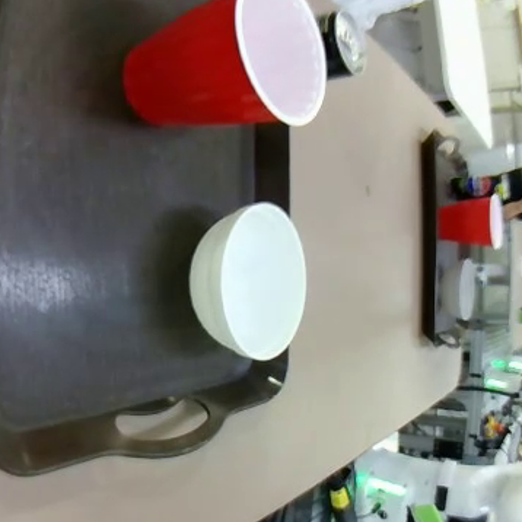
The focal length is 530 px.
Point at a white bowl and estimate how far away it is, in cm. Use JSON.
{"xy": [248, 263], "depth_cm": 35.9}
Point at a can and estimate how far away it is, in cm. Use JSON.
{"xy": [346, 40], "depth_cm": 40.0}
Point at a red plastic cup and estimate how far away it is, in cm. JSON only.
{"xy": [242, 59], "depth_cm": 24.7}
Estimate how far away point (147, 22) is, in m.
0.328
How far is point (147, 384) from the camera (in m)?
0.360
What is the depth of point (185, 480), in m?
0.401
